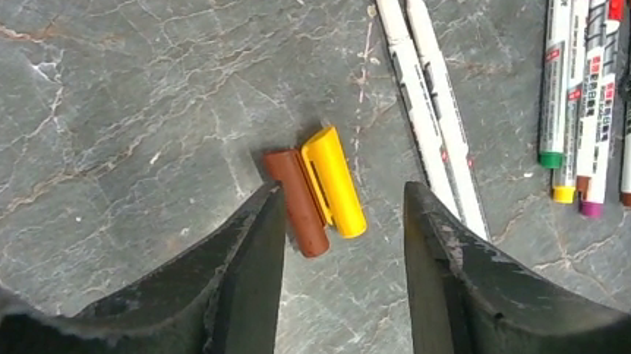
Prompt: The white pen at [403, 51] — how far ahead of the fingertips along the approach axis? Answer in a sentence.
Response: Along the tool axis, the white pen at [403, 51] sits beyond the tool tip by 8.4 cm.

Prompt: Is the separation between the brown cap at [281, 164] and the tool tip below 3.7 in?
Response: yes

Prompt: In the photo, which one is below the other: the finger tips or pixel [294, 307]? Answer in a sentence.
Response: Pixel [294, 307] appears below the finger tips in the photo.

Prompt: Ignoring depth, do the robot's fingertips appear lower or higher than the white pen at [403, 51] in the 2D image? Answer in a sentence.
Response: The robot's fingertips are lower in the 2D image.

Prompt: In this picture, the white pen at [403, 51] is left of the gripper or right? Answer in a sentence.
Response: With respect to the fingers, the white pen at [403, 51] is located on the right.

